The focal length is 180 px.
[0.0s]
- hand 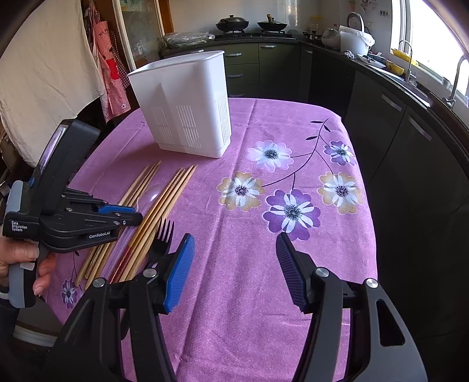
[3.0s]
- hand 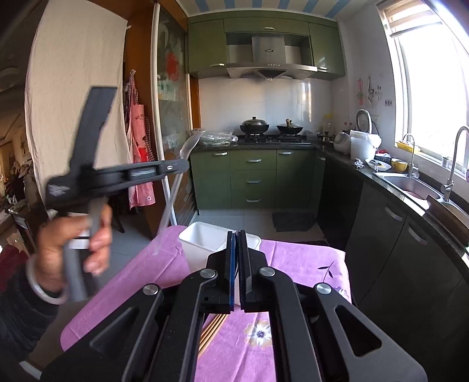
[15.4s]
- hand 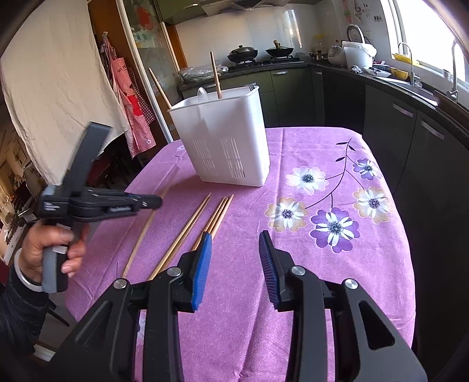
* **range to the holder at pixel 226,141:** 26 centimeters
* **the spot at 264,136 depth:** 27 centimeters
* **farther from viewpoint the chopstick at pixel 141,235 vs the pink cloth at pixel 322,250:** The chopstick
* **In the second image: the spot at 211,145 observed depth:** 180 centimeters
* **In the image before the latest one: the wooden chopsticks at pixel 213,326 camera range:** 29 centimeters
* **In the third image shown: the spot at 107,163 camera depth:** 157 centimeters
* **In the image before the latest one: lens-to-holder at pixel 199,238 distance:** 35 centimeters
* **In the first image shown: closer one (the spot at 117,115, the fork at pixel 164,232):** The fork at pixel 164,232
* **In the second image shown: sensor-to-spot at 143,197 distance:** 126 centimeters
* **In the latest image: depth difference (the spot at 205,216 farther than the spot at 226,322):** 13 centimeters
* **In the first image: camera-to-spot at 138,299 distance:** 5 centimeters
